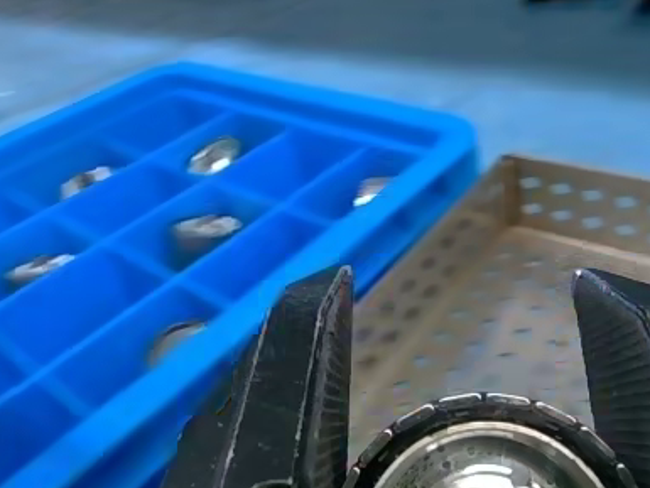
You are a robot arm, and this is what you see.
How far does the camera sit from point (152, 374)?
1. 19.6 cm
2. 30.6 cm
1
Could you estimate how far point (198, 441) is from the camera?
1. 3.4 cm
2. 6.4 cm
2
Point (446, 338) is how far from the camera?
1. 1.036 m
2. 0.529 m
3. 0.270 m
3
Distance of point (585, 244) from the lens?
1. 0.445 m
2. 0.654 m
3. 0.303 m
3
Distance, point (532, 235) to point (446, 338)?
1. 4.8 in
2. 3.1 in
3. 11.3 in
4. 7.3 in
2
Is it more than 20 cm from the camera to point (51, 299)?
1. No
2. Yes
2
